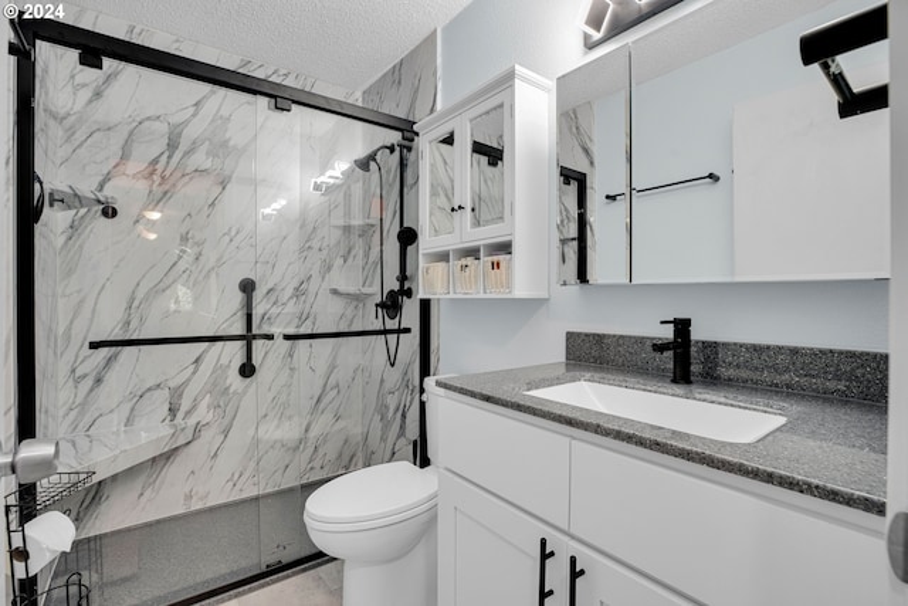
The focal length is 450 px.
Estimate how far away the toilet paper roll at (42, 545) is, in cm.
129.3
